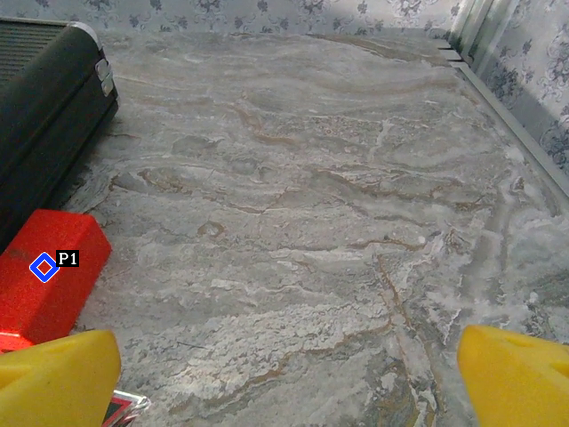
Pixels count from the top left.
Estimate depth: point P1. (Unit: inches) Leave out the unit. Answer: 5.8
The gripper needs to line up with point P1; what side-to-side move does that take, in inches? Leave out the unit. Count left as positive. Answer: +4.1
